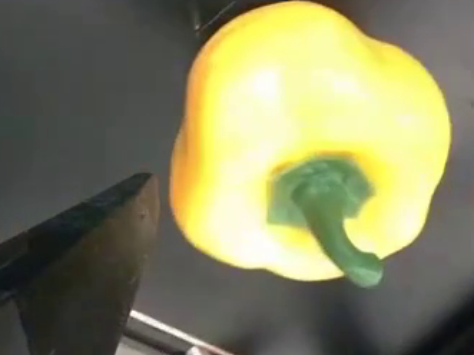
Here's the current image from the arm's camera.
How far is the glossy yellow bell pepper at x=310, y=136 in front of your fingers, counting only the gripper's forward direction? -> I'd say 0.005 m.
